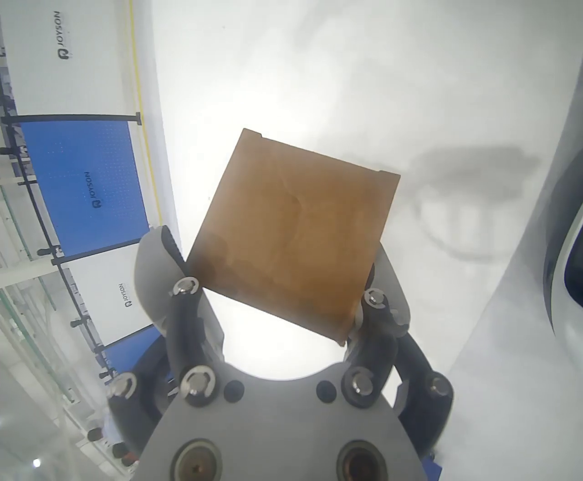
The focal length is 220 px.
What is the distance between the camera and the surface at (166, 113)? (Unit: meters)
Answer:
0.447 meters
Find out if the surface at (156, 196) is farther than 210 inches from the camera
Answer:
No
